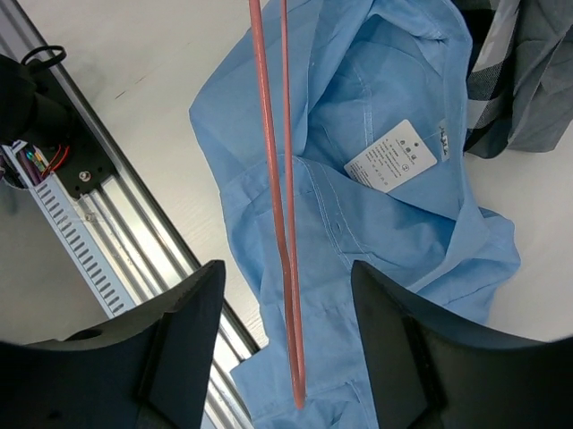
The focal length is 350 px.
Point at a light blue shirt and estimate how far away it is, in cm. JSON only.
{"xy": [377, 64], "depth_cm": 35.6}
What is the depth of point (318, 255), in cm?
34.5
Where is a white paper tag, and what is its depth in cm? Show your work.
Position in the image: (398, 156)
Edges: (375, 142), (404, 182)
Size in pixels = sqrt((404 - 375)^2 + (182 - 142)^2) = 49 px
Physical size ≈ 4.8 cm
Depth = focal length * physical size / size in pixels = 350 * 4.8 / 49 = 34.3 cm
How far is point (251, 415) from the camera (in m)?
0.41
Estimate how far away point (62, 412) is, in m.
0.05
